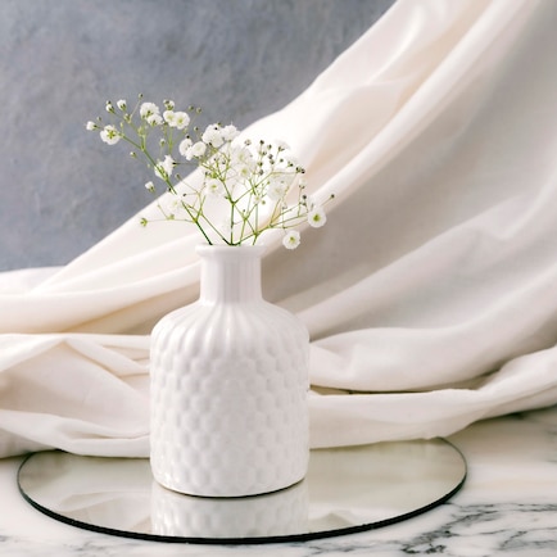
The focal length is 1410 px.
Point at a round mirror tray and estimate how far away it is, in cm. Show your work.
Pixel: (259, 516)
Opposite edges: (28, 501), (460, 485)
Size in the image = √((460 - 28)² + (501 - 485)²) = 432 px
Actual size ≈ 24.2 cm
Distance = focal length · actual size / size in the image = 1410 · 24.2 / 432 = 79.0 cm
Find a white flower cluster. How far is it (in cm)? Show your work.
Pixel: (222, 172)
Opposite edges: (99, 118), (320, 226)
Size in the image = √((320 - 99)² + (226 - 118)²) = 246 px
Actual size ≈ 14.5 cm
Distance = focal length · actual size / size in the image = 1410 · 14.5 / 246 = 83.1 cm
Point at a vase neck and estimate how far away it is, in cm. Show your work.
Pixel: (230, 274)
Opposite edges: (200, 276), (261, 271)
Size in the image = √((261 - 200)² + (276 - 271)²) = 61 px
Actual size ≈ 3.4 cm
Distance = focal length · actual size / size in the image = 1410 · 3.4 / 61 = 78.6 cm
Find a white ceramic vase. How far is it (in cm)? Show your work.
Pixel: (230, 386)
Opposite edges: (225, 494), (232, 248)
Size in the image = √((232 - 225)² + (494 - 248)²) = 246 px
Actual size ≈ 13.7 cm
Distance = focal length · actual size / size in the image = 1410 · 13.7 / 246 = 78.5 cm
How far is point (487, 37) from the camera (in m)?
0.940
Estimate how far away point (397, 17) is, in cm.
96.0
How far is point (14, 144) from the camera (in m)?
1.022
